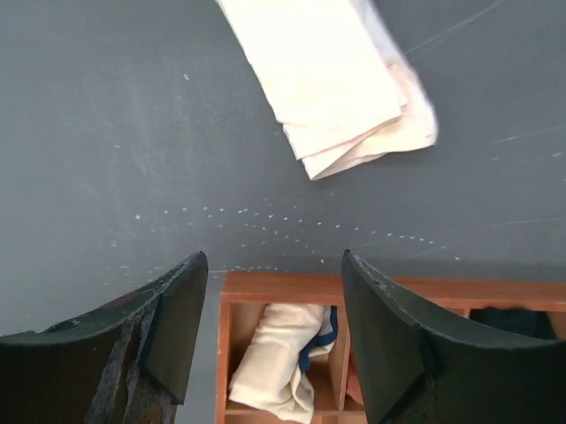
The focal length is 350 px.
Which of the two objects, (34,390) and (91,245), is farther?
(91,245)

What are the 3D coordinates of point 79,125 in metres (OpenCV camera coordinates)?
(-0.150, -0.066, 0.253)

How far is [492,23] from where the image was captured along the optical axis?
264mm

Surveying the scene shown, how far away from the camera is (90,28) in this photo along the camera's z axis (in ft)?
0.803

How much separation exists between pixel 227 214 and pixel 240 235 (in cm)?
2.0

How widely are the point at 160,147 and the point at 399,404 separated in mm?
235

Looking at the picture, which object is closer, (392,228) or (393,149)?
(393,149)

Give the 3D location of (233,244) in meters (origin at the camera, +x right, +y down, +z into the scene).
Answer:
(-0.039, 0.023, 0.274)

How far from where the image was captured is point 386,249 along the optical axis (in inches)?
11.16

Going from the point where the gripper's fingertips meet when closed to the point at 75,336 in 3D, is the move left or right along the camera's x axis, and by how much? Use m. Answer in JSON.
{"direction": "left", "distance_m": 0.036}

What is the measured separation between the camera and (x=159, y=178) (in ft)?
0.863

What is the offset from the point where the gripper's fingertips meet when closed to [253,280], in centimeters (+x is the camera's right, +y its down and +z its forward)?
(-1.8, 2.8, 10.7)

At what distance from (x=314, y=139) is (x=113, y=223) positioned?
0.541 feet

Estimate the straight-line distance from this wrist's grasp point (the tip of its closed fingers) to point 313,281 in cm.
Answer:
12.2

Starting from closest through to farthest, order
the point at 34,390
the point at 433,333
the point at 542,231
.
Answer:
the point at 34,390 → the point at 433,333 → the point at 542,231

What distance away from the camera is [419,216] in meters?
0.282

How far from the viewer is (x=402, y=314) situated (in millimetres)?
85

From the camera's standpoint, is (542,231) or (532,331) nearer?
(532,331)

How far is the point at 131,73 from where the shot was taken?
0.823 ft

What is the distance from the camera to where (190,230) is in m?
0.270

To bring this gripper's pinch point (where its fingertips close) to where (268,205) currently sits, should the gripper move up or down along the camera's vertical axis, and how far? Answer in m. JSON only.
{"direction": "up", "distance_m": 0.028}

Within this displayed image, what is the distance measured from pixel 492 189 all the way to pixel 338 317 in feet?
0.542

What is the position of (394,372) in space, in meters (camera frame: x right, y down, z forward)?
(0.028, 0.039, 0.085)

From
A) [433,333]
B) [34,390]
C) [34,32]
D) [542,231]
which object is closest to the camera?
[34,390]

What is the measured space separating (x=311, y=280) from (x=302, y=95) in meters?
0.136

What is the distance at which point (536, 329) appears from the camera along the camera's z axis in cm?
25.2

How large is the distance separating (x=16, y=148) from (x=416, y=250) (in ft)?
1.046
